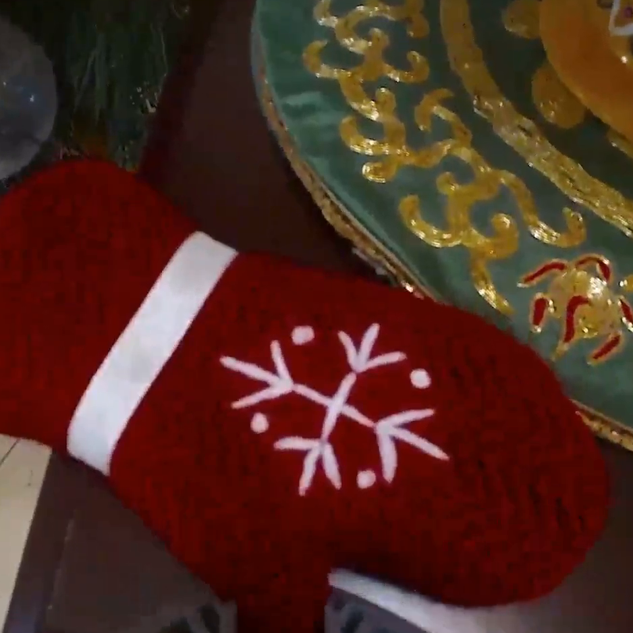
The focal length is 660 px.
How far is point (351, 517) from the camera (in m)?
0.114
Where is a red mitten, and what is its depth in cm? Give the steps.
Pixel: (294, 424)
Endpoints: (207, 584), (335, 274)
Size in pixels = sqrt((335 - 207)^2 + (584 - 274)^2) = 335 px
Actual size ≈ 6.4 cm
Distance = focal length * actual size / size in pixels = 660 * 6.4 / 335 = 12.6 cm
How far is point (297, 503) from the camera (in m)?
0.115
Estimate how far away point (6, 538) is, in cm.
81.7
